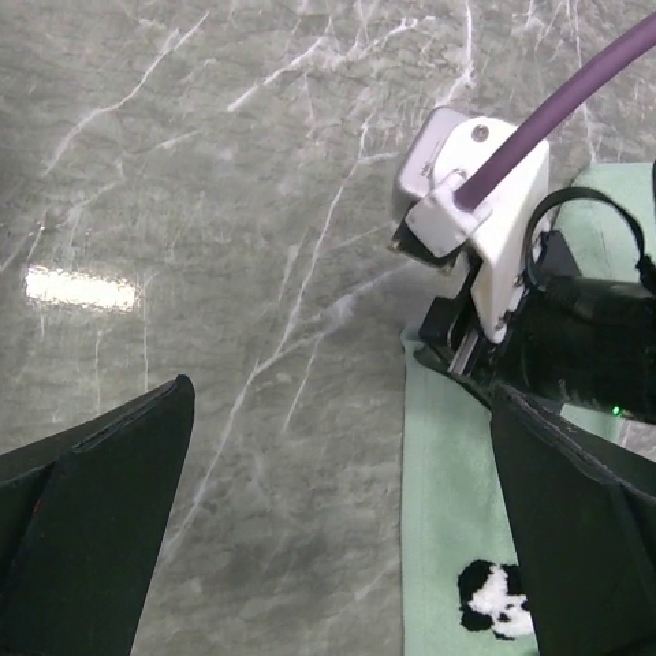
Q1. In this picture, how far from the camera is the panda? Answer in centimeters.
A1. It's 35.5 centimeters away.

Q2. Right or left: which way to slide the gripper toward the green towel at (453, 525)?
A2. Right, I think.

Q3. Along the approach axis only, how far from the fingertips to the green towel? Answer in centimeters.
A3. About 4.3 centimeters, forward only.

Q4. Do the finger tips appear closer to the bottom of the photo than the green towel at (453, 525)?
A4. No.

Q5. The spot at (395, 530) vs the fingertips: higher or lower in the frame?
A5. In the frame, the spot at (395, 530) appears lower than the fingertips.

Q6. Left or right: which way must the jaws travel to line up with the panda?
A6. Right, I think.

